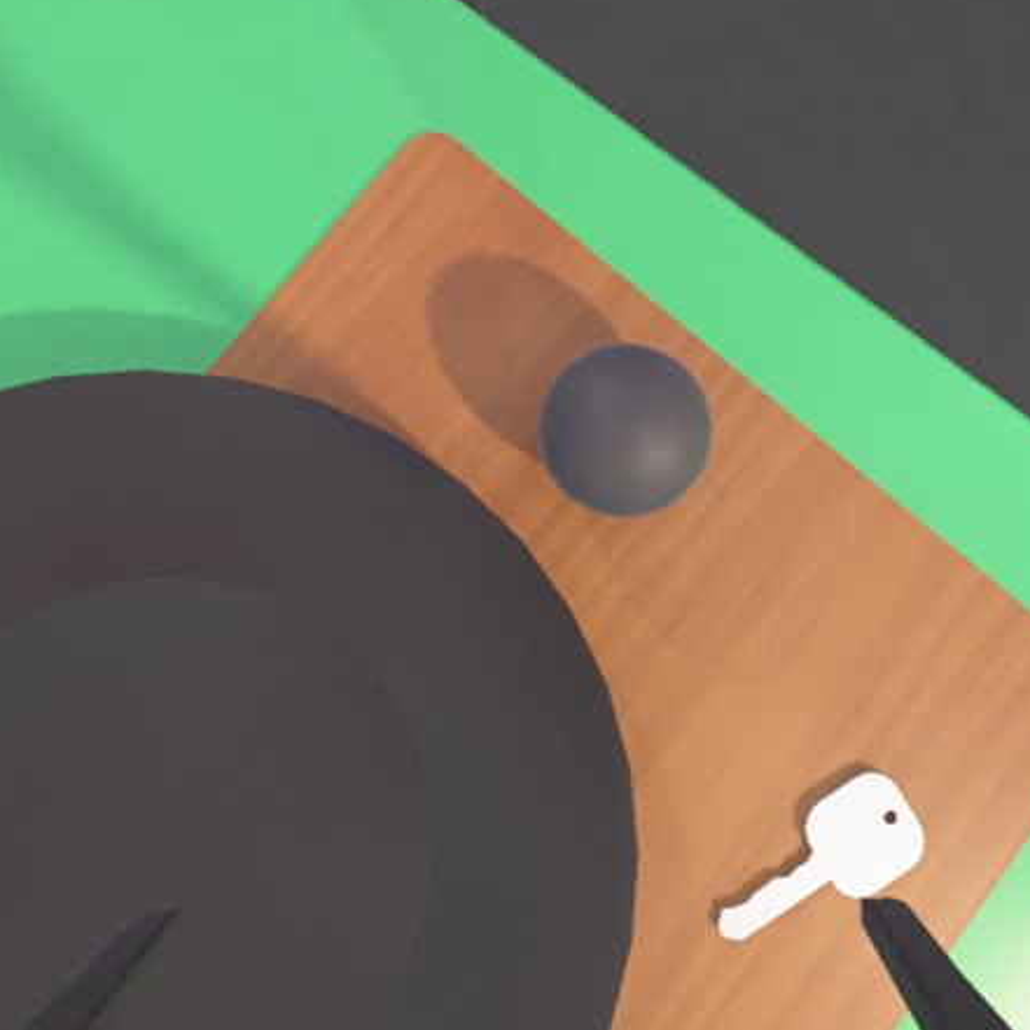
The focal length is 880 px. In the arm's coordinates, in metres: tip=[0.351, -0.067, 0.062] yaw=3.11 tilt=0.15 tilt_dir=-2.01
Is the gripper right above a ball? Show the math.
Ball: pixel (624, 430)
Where the gripper would land: (523, 765)
Error right in the picture ~ 0.021 m
Error up in the picture ~ 0.075 m
Picture right, in the arm's axes = (cos(yaw), sin(yaw)) = (cos(3.11), sin(3.11)) = (-1.000, 0.032)
Picture up, in the arm's axes = (-sin(yaw), cos(yaw)) = (-0.032, -1.000)
Move = error right * picture right + error up * picture up = 0.021 * (-1.000, 0.032) + 0.075 * (-0.032, -1.000) = (-0.023, -0.074) m
Goal = tip + move = (0.351, -0.067) + (-0.023, -0.074) = (0.328, -0.141) m
Distance to move = sqrt((-0.023)**2 + (-0.074)**2) = 0.077 m
Lined up (within 0.02 m)? 0.077 >= 0.02, so no
